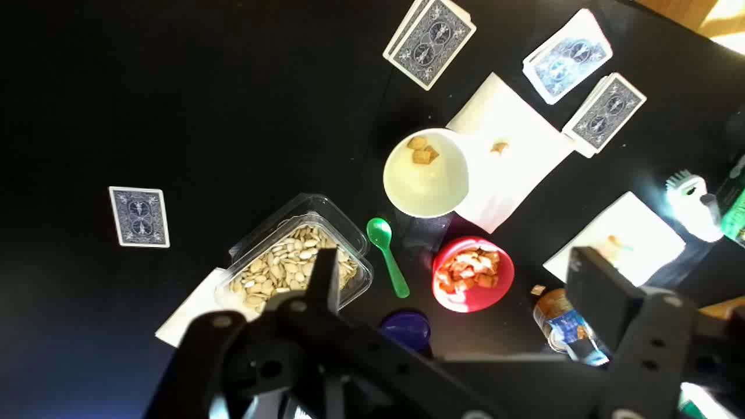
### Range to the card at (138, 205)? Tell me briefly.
0.562 metres, roughly.

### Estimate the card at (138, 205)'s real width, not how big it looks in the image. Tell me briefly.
It's about 0.068 metres across.

